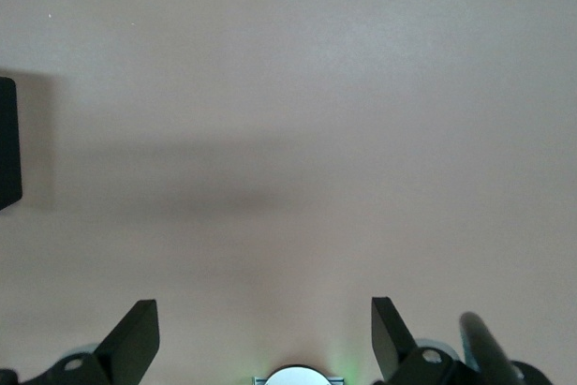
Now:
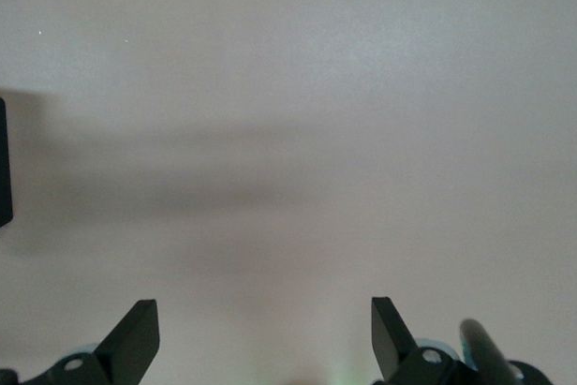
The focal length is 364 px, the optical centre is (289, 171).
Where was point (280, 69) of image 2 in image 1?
[280, 52]
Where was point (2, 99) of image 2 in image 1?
[12, 81]
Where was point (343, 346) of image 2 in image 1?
[340, 321]
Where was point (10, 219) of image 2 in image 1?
[19, 198]
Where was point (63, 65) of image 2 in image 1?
[72, 47]
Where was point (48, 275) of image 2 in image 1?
[55, 253]
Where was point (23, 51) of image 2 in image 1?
[34, 33]
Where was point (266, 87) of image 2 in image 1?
[267, 69]
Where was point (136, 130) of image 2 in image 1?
[142, 111]
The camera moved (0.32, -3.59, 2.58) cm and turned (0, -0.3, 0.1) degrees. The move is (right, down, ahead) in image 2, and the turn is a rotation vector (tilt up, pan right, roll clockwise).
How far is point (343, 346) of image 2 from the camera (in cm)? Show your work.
Same point in image 1: (340, 321)
Lens distortion: small
Without the rotation = (340, 321) rotated by (0, 0.3, -0.1) degrees = (342, 321)
Parallax in y = 321 - 346 = -25 px
Pixels from centre = 321 - 171 = 150 px
Depth = (focal length * move down - pixels from centre * move ahead) / parallax = (364 * (-3.59) - 150 * 2.58) / (-25) = (-1306.76 - 387) / (-25) = -1693.76 / (-25) = 67.8 cm
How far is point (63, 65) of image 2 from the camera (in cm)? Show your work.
Same point in image 1: (72, 47)
Lens distortion: small
Without the rotation = (72, 47) rotated by (0, 0.3, -0.1) degrees = (74, 48)
Parallax in y = 48 - 65 = -17 px
Pixels from centre = 48 - 171 = -123 px
Depth = (focal length * move down - pixels from centre * move ahead) / parallax = (364 * (-3.59) - (-123) * 2.58) / (-17) = (-1306.76 - (-317.34)) / (-17) = -989.42 / (-17) = 58.2 cm
